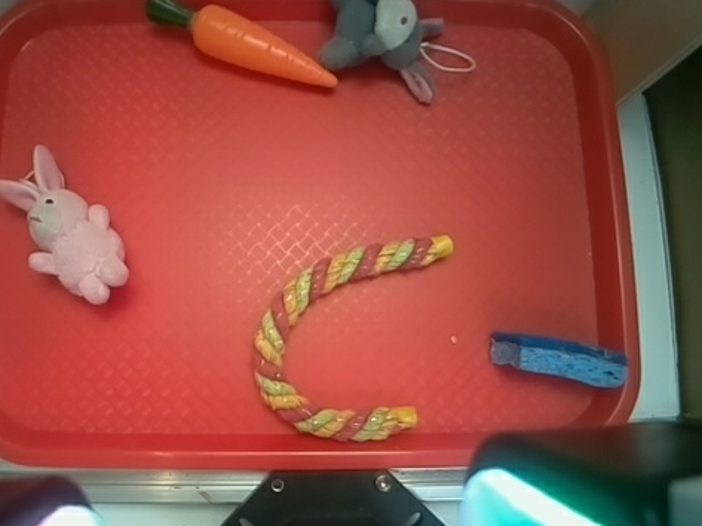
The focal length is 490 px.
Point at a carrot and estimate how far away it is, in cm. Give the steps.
Location: (242, 43)
Endpoints: (230, 65), (251, 20)
Apparent size = √((251 - 230)² + (65 - 20)²) = 50 px
True size ≈ 3.0 cm
Distance from the camera = focal length · true size / apparent size = 490 · 3.0 / 50 = 29.4 cm
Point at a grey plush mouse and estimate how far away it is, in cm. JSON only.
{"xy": [374, 27], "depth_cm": 30.3}
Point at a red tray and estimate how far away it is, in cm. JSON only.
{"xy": [282, 147], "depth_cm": 31.6}
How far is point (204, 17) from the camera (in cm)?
30.3
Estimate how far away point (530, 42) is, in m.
0.325
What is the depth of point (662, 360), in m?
0.324
